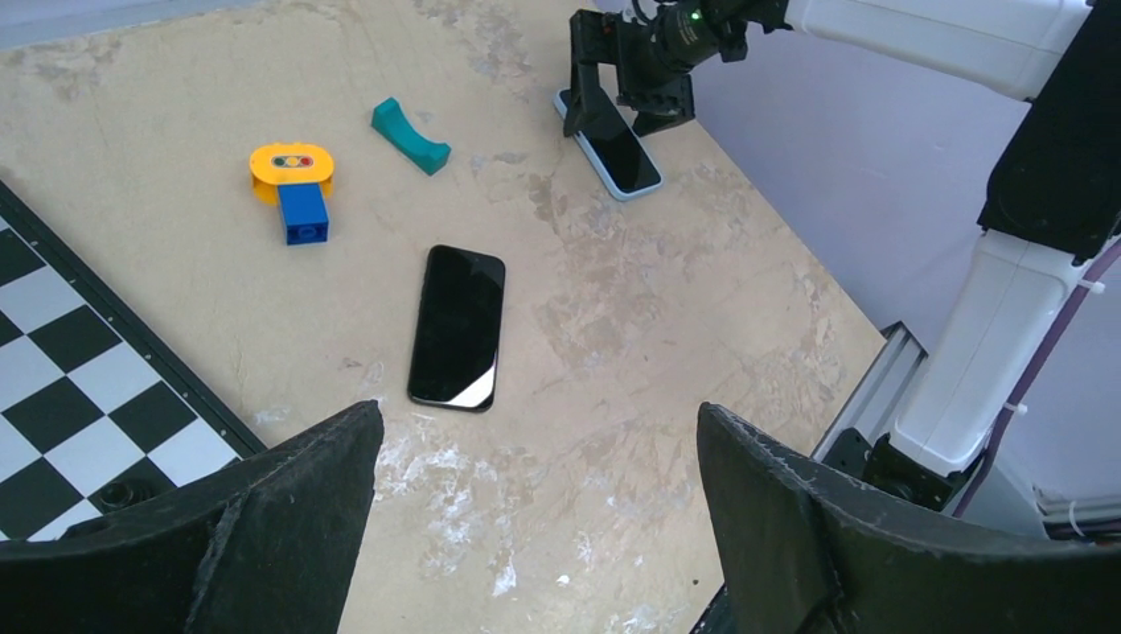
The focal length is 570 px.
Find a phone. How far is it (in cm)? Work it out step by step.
Position in the image: (454, 373)
Endpoints: (418, 322), (499, 334)
Span in pixels = √((499 - 418)² + (334 - 322)²) = 82 px
Physical span ≈ 7.0 cm
Distance = focal length × physical span / span in pixels = 570 × 7.0 / 82 = 48.7 cm
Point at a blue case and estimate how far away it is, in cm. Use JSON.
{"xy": [620, 194], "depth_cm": 62.8}
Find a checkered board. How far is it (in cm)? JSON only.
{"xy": [110, 415], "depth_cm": 35.1}
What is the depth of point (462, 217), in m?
0.540
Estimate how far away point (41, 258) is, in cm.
37.2
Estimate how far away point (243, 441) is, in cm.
37.6
